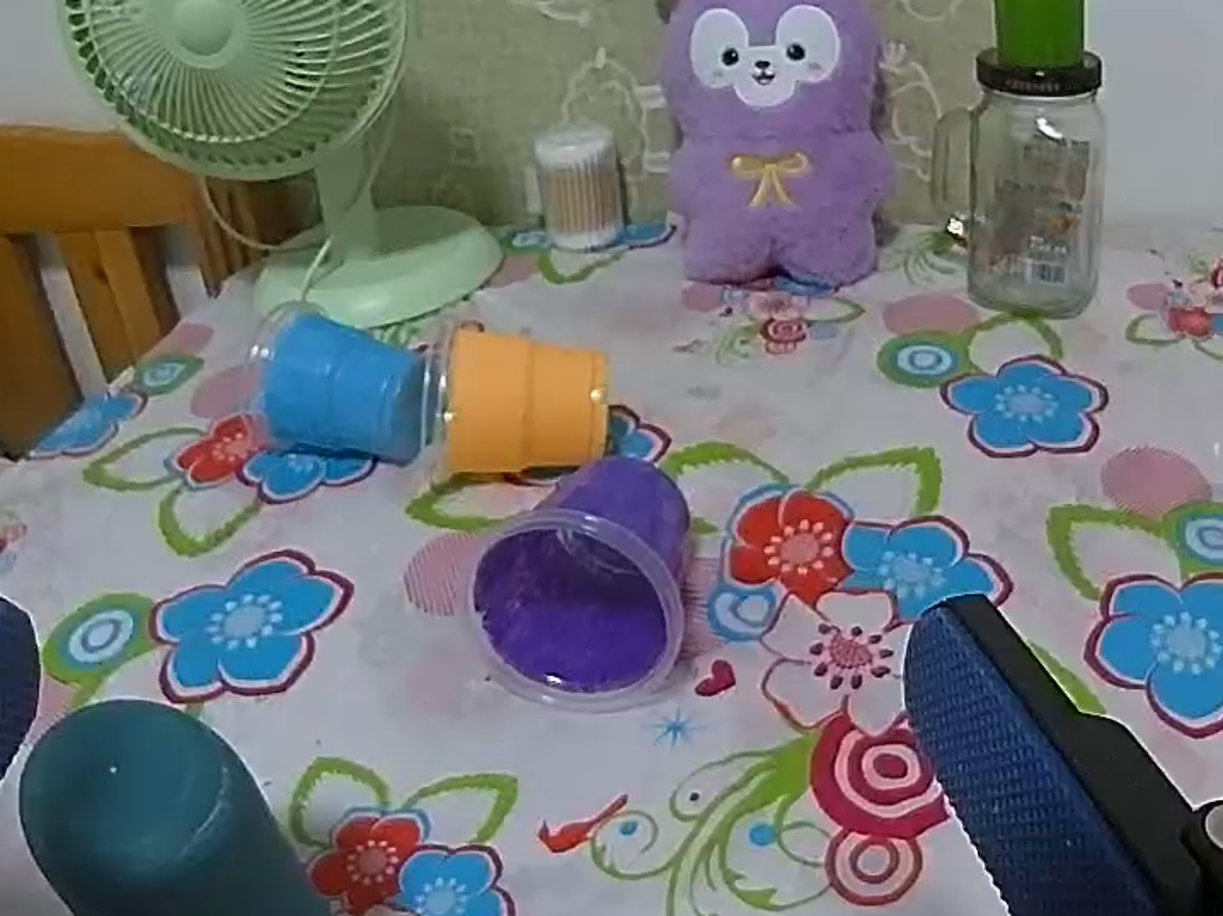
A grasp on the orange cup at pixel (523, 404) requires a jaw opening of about 2.8 inches.
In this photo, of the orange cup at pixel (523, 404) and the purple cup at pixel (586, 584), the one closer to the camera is the purple cup.
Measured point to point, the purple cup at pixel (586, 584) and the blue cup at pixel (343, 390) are 6.4 inches apart.
